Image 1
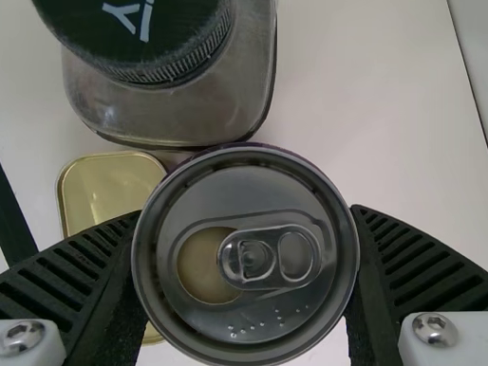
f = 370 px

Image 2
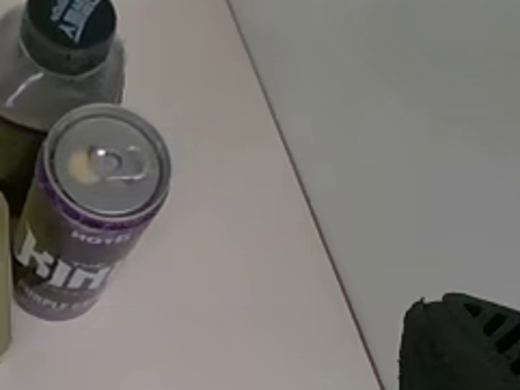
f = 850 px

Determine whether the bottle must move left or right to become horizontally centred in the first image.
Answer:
right
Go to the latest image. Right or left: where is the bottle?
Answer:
left
